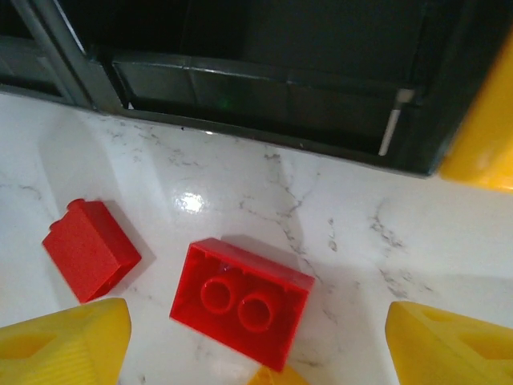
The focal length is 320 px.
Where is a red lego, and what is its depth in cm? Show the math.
Position in the image: (241, 298)
Endpoints: (222, 342), (257, 255)
Size in pixels = √((257 − 222)² + (342 − 255)²) = 94 px
Physical size ≈ 3.5 cm
Depth = focal length × physical size / size in pixels = 320 × 3.5 / 94 = 11.9 cm
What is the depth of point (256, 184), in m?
0.136
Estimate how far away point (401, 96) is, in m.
0.077
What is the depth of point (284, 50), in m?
0.128
